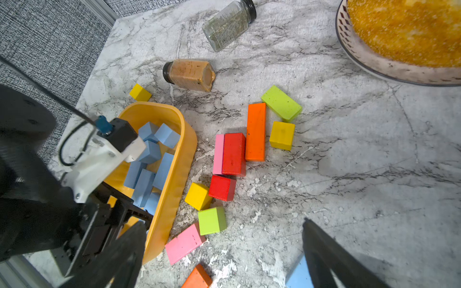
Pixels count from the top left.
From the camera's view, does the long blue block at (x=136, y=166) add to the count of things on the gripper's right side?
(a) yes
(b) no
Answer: b
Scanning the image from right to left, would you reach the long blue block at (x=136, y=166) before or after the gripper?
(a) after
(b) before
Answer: a
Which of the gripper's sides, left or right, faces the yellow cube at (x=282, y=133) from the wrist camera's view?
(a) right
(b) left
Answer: a
